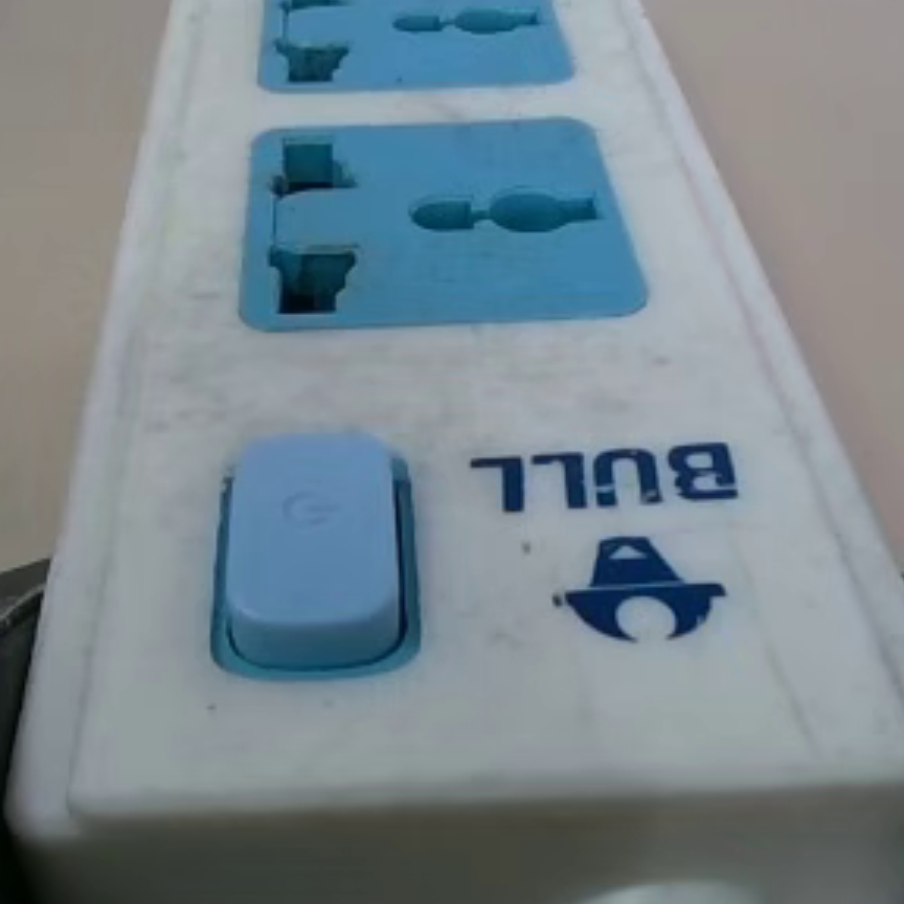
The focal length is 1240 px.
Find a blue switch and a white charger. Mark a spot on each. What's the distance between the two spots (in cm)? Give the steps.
Blue switch: at (312, 579), depth ≈ 7.2 cm
White charger: at (491, 688), depth ≈ 7.1 cm
Offset across the image ≈ 1.2 cm
Depth offset = 7.2 - 7.1 = 0.1 cm
Total distance = sqrt(offset across the image^2 + depth offset^2) = sqrt(1.2^2 + 0.1^2) = 1.2 cm
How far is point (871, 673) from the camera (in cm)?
7.0
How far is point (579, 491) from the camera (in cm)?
8.1
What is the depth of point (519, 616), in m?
0.07
